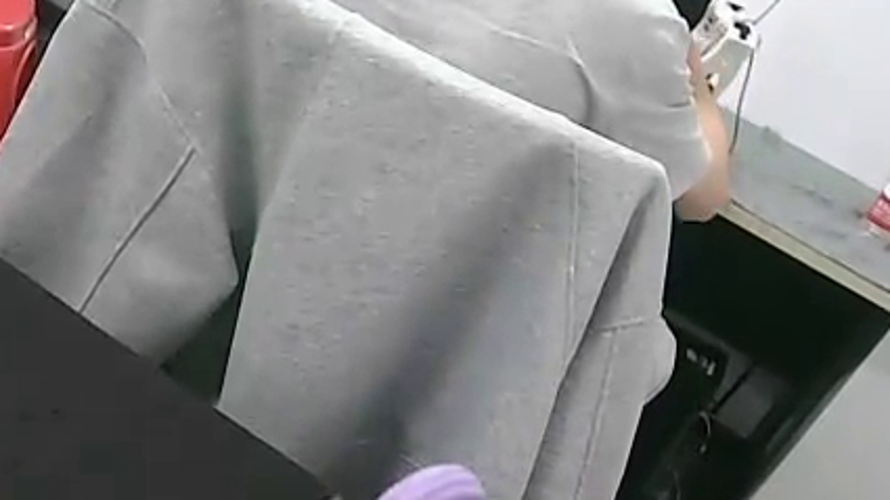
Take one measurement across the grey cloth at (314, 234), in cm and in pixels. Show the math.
Physical size ≈ 58.0 cm
Endpoints: (32, 85), (639, 407)
Apparent size = √((639 - 32)² + (407 - 85)²) = 687 px
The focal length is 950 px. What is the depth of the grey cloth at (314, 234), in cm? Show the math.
Distance = focal length · physical size / apparent size = 950 · 58.0 / 687 = 80.2 cm
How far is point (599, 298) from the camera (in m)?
0.76
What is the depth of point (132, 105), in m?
0.79
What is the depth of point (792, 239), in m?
1.64
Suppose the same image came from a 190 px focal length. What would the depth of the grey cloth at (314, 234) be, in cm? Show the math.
Distance = focal length · physical size / apparent size = 190 · 58.0 / 687 = 16.0 cm
